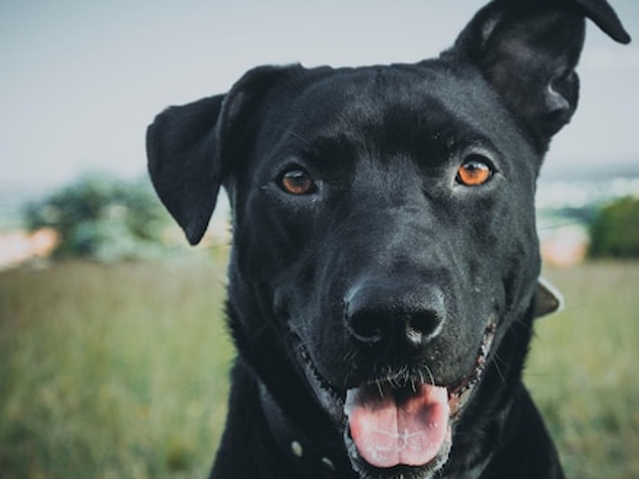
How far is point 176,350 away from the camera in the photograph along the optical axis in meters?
6.39

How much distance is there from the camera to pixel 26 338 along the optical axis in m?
6.56

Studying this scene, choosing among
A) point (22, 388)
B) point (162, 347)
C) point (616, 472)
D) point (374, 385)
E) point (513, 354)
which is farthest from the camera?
point (162, 347)

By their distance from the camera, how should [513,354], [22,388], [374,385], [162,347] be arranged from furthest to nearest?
[162,347]
[22,388]
[513,354]
[374,385]

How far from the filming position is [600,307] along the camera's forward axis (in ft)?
25.8

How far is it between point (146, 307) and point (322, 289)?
20.4 feet

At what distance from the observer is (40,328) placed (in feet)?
22.9

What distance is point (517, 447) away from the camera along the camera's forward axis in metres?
2.38

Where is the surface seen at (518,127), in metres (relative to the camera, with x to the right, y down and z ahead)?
(0.83, -0.47, 2.77)

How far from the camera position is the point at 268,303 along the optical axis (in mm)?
2528

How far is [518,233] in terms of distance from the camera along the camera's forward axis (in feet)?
7.96

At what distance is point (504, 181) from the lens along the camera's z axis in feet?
7.87

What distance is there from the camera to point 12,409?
4865mm

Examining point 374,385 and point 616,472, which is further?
point 616,472

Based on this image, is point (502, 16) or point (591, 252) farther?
point (591, 252)

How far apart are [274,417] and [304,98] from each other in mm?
1222

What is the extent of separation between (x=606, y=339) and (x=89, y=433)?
4721 millimetres

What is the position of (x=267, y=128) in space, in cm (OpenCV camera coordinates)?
(-21, -44, 274)

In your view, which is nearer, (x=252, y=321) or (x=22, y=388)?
(x=252, y=321)

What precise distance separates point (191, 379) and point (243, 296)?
3.38m

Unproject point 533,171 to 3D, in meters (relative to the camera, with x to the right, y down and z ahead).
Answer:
(0.86, -0.27, 2.67)

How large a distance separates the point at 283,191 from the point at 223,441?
947mm

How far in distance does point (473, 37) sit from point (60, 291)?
7288 mm
